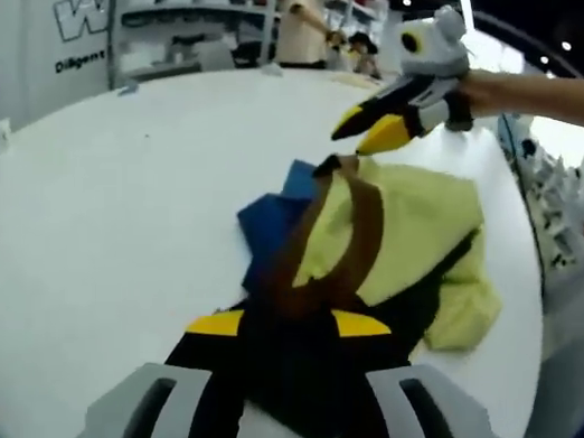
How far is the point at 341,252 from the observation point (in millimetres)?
139

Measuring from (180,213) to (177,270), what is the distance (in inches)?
2.49

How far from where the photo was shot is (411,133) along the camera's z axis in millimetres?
176

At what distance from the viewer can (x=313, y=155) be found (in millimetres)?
323

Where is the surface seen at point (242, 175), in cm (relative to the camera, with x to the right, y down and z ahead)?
(-5.6, -4.9, 26.1)

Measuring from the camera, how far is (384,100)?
22.6 centimetres

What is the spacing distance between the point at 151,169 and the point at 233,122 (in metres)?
0.185

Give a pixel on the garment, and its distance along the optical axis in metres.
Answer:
(395,242), 0.137 metres

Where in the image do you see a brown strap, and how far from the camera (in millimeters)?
(339, 253), 139 millimeters

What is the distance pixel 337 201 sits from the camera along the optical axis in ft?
0.509

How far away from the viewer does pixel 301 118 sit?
44.5cm

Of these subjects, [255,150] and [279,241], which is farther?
[255,150]

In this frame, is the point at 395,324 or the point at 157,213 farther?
the point at 157,213

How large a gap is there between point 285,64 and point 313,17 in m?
0.368

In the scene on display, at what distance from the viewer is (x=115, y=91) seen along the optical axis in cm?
56.9

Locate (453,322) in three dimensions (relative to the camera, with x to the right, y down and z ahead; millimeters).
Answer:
(121, 78, 136)

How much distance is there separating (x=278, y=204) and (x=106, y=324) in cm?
15.8

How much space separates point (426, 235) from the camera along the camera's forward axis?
0.136 meters

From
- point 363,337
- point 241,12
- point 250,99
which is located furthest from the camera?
point 241,12
